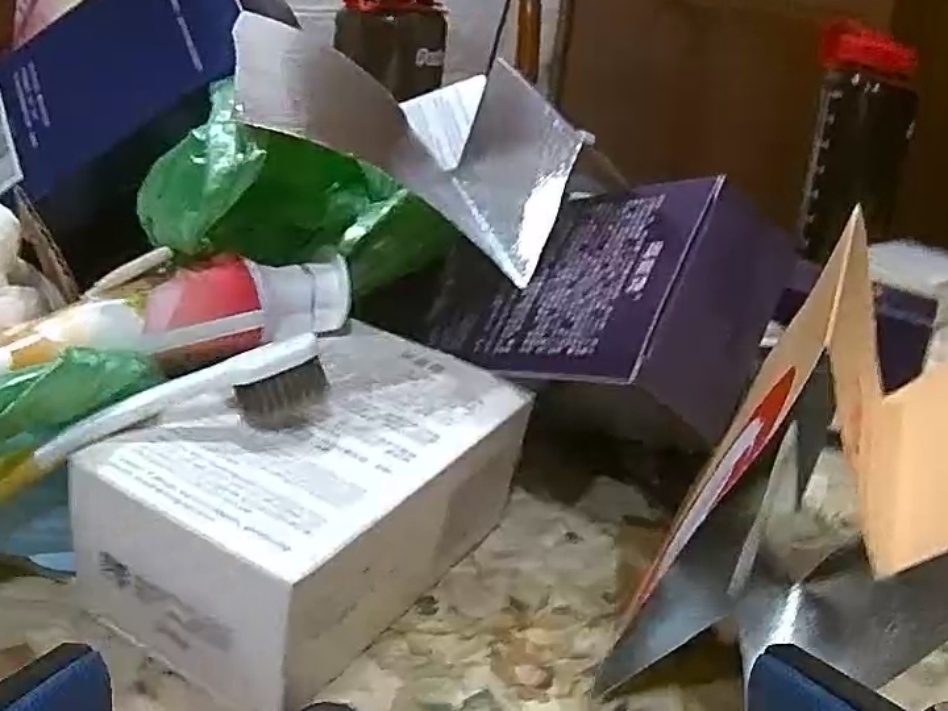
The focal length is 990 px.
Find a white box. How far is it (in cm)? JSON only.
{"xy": [256, 557], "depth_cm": 18.7}
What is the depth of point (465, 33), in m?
1.429
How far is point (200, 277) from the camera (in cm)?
24.6
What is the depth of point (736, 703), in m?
0.223
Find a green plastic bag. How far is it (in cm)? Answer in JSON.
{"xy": [241, 188], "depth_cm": 23.4}
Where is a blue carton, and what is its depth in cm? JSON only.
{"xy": [65, 123], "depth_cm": 29.3}
